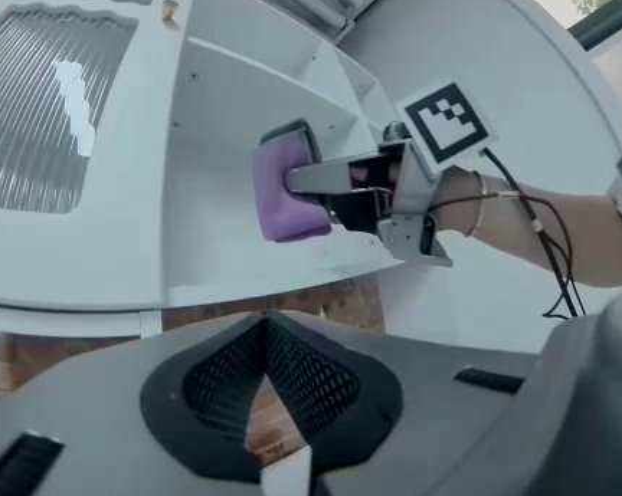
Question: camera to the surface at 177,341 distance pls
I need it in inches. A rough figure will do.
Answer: 3

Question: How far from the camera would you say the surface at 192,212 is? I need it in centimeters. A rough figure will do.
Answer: 39

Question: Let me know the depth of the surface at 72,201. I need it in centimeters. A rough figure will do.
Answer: 9

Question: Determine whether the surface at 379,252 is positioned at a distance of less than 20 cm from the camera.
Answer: no

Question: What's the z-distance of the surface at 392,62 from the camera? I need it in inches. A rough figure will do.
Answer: 35

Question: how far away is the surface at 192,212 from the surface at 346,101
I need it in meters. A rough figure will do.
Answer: 0.45

